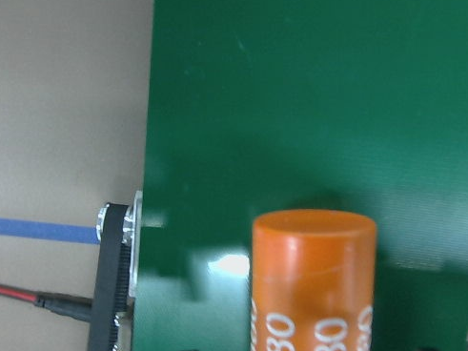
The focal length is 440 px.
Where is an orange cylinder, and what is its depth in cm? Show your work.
Location: (313, 255)
Endpoints: (250, 321), (370, 324)
Size in the image = sqrt((370 - 250)^2 + (324 - 321)^2) = 120 px
Physical size ≈ 4.3 cm
Depth = focal length * physical size / size in the image = 440 * 4.3 / 120 = 15.8 cm
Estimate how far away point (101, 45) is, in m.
0.237
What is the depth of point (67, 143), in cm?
24.7
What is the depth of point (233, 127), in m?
0.177
